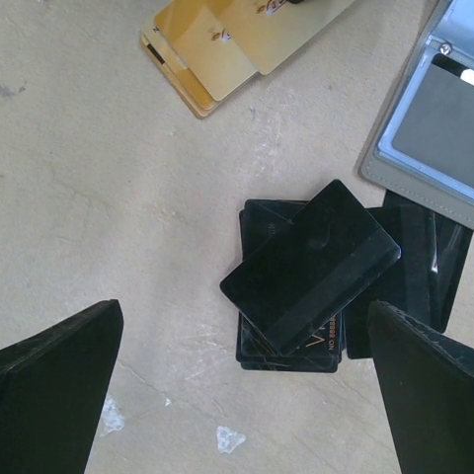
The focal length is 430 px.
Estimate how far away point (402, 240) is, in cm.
23.5
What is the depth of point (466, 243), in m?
0.237
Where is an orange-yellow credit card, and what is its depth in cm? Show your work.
Location: (219, 64)
Endpoints: (184, 61), (224, 29)
Apparent size = √((224 - 184)² + (61 - 29)²) = 51 px
Actual size ≈ 2.6 cm
Distance = focal length × actual size / apparent size = 430 × 2.6 / 51 = 21.9 cm
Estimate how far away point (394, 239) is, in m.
0.235
